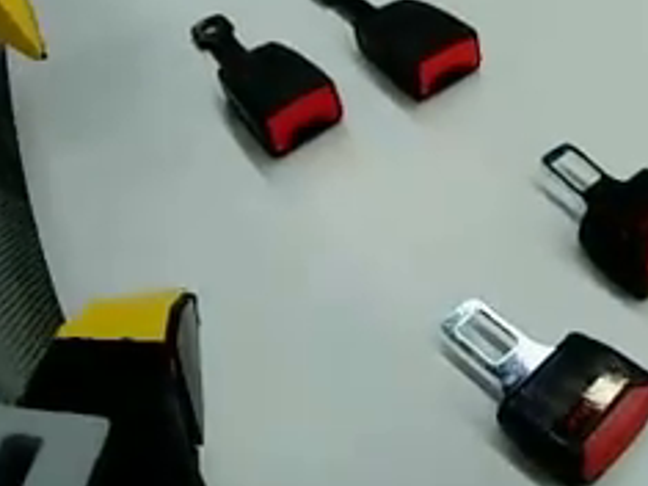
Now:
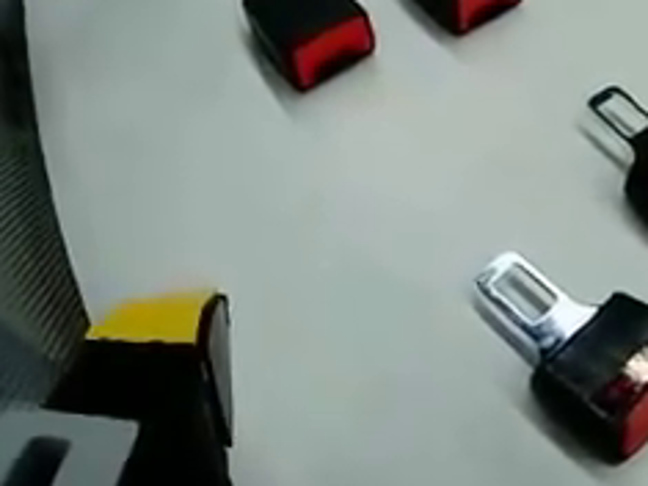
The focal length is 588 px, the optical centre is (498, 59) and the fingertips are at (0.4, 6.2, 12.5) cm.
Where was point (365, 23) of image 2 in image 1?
[332, 92]
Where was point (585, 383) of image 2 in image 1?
[545, 415]
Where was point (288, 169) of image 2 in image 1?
[265, 230]
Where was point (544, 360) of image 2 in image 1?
[508, 395]
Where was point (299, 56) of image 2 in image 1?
[272, 124]
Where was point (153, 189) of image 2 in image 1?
[139, 247]
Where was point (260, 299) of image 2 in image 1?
[241, 347]
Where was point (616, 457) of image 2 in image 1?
[578, 483]
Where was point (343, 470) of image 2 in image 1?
out of view
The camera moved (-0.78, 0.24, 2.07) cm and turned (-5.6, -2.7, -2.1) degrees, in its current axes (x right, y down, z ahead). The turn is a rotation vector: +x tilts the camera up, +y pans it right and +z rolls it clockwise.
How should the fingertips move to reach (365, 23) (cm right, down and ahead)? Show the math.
Match in image 1: (332, 92)
Lens distortion: small
With the camera's turn undone = (332, 92) rotated by (5.6, 2.7, 2.1) degrees = (362, 29)
Disparity in y = 29 − 23 = 6 px, too small to triangulate
Estimated depth ≈ 29.8 cm
Right of the camera ≈ -6.9 cm
Down from the camera ≈ -1.9 cm
From the fingertips = (right, down, depth) − fingertips = (-6.9, -1.9, 29.8) − (0.4, 6.2, 12.5) = (-7.3, -8.1, 17.3) cm
Would the fingertips close on that exact spot? no
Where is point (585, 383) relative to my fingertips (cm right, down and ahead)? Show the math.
Match in image 1: (545, 415)
Lens distortion: too large to triangulate
Estimated depth ≈ 16.9 cm
Right of the camera ≈ 2.8 cm
Down from the camera ≈ 10.5 cm
From the fingertips = (right, down, depth) − fingertips = (2.8, 10.5, 16.9) − (0.4, 6.2, 12.5) = (2.4, 4.3, 4.4) cm
Would the fingertips close on that exact spot? no
